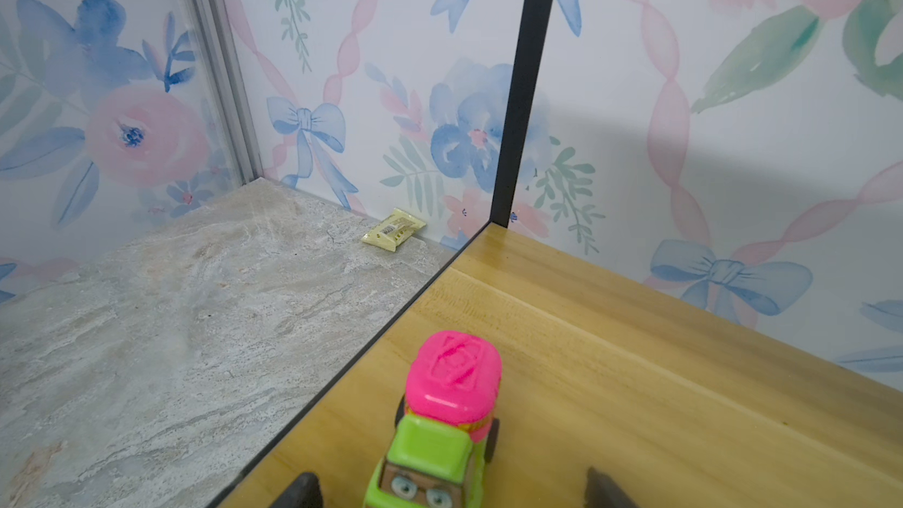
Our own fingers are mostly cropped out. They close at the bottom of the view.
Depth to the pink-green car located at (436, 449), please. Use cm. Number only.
8.8
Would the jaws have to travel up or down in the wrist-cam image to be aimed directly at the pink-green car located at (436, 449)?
up
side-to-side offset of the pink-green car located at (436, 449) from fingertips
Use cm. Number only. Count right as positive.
-0.3
